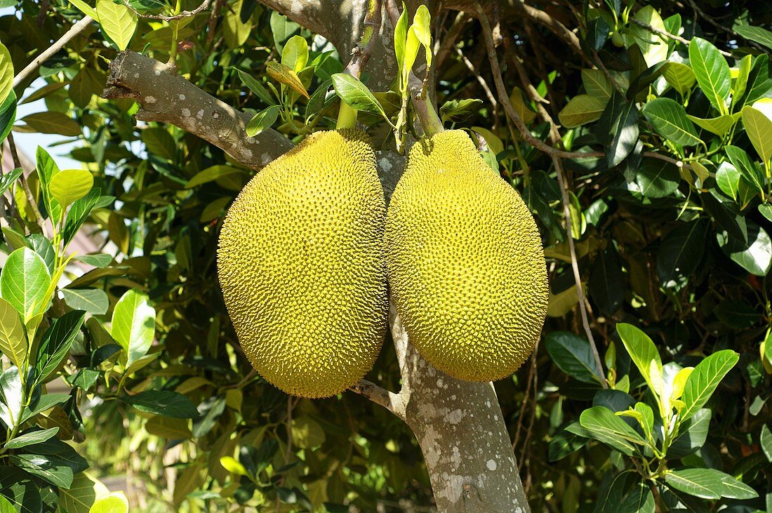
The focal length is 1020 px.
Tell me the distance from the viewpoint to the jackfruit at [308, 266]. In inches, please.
53.7 inches

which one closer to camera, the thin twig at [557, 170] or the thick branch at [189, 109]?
the thick branch

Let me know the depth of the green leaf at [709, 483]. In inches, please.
60.0 inches

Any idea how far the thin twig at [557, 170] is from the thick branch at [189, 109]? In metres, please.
0.659 metres

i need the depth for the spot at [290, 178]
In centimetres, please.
141.4 centimetres

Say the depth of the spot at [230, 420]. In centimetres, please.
241.7 centimetres

